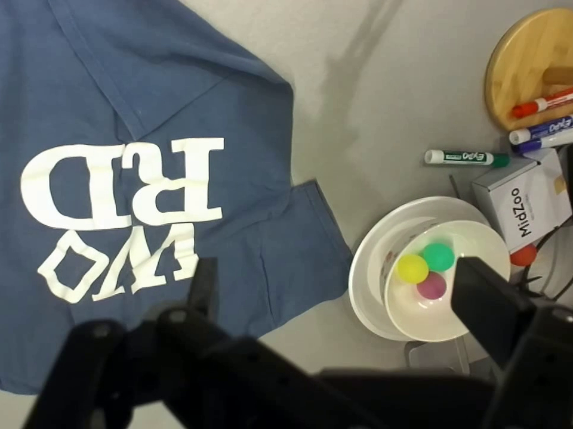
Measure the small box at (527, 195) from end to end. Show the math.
Physical span: about 11.9 cm
Endpoints: (488, 220), (562, 175)
Span in pixels = sqrt((562 - 488)^2 + (220 - 175)^2) = 87 px
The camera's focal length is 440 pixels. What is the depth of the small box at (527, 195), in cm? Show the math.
Distance from the camera = focal length * physical span / span in pixels = 440 * 11.9 / 87 = 60.2 cm
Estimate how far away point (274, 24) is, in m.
0.504
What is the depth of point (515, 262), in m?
0.672
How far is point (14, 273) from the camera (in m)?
0.548
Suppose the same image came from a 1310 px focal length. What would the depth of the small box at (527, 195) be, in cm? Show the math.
Distance from the camera = focal length * physical span / span in pixels = 1310 * 11.9 / 87 = 179.2 cm
